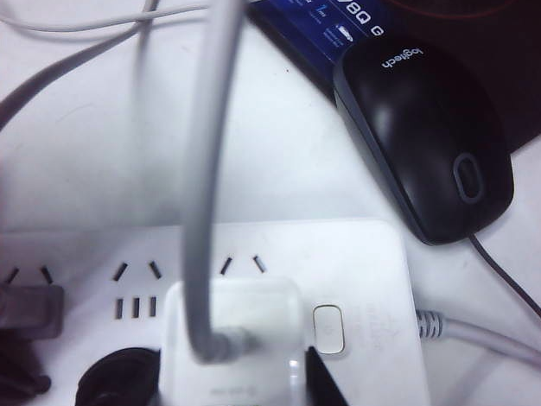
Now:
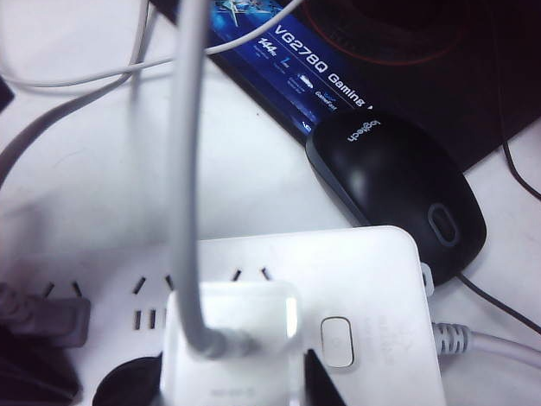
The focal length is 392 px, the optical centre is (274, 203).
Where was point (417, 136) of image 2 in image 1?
[455, 73]
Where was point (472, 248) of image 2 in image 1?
[492, 209]
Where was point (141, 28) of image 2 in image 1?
out of view
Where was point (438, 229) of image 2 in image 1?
[463, 182]
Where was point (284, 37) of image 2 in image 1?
out of view
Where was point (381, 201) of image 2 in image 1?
[404, 145]
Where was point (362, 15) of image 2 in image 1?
out of view
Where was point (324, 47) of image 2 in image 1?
out of view
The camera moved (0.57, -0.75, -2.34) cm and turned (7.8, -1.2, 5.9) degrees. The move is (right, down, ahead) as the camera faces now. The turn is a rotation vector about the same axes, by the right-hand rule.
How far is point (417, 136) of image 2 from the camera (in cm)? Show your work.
Same point in image 1: (455, 73)
Lens distortion: small
Without the rotation = (455, 73) rotated by (-7.8, 1.2, -5.9) degrees = (447, 111)
Shift in x = 447 − 417 = 30 px
Pixels from centre = 447 − 274 = 173 px
Depth = (focal length × move right − pixels from centre × move ahead) ÷ shift = (392 × 0.57 − 173 × (-2.34)) ÷ 30 = (223.44 − (-404.82)) ÷ 30 = 628.26 ÷ 30 = 20.9 cm
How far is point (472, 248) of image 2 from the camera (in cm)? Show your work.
Same point in image 1: (492, 209)
Lens distortion: small
Without the rotation = (492, 209) rotated by (-7.8, 1.2, -5.9) degrees = (507, 240)
Shift in x = 507 − 472 = 35 px
Pixels from centre = 507 − 274 = 233 px
Depth = (focal length × move right − pixels from centre × move ahead) ÷ shift = (392 × 0.57 − 233 × (-2.34)) ÷ 35 = (223.44 − (-545.22)) ÷ 35 = 768.66 ÷ 35 = 22.0 cm
